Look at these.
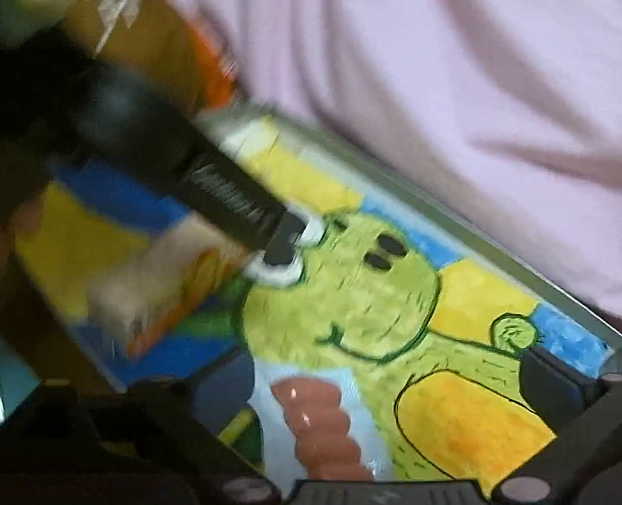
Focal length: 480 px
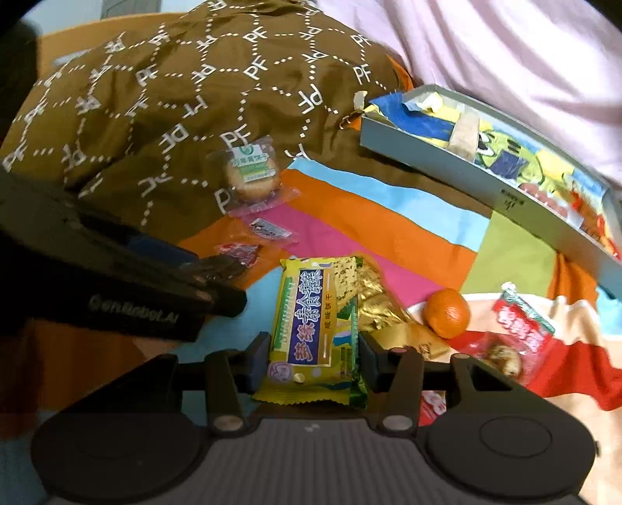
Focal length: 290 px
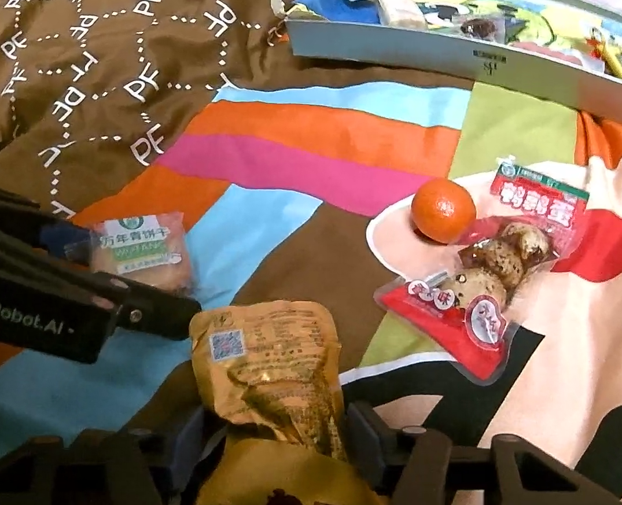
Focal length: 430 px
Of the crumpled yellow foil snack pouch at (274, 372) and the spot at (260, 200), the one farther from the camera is the spot at (260, 200).
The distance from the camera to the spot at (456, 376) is 156 mm.
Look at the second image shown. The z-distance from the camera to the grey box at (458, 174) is 229 mm.
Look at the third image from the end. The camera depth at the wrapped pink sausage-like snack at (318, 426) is 192 mm.
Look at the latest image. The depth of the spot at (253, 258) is 214 mm.
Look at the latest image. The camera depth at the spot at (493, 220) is 230 mm.
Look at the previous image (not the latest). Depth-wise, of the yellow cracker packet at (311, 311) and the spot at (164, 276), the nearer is the spot at (164, 276).
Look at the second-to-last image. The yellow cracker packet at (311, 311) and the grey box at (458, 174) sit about 191 mm from each other.
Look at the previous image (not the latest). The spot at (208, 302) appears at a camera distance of 104 mm.
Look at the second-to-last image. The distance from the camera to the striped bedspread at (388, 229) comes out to 226 mm.
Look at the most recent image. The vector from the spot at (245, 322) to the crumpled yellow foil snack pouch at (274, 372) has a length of 22 mm.
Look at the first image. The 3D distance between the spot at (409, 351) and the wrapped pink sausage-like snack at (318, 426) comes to 89 mm.
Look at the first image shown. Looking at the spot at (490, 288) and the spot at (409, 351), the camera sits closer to the spot at (409, 351).
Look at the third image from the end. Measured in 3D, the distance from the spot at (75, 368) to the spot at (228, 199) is 123 mm.
